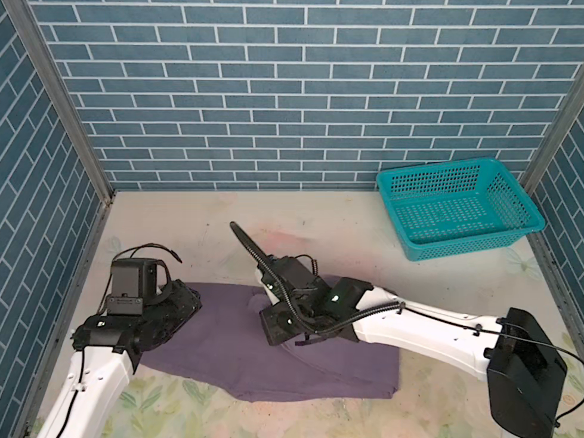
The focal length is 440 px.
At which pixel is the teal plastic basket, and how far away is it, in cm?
(441, 209), 119.9 cm
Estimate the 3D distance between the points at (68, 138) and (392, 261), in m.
0.859
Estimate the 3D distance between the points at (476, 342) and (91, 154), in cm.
103.6
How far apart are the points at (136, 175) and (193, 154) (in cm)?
19.0
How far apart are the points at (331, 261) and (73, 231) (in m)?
0.655
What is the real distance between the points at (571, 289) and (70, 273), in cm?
124.6
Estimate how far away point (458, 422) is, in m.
0.849
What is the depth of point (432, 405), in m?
0.872
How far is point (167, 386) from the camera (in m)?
0.887
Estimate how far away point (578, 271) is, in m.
1.040
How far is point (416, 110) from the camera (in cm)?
106.3
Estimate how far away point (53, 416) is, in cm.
46.5
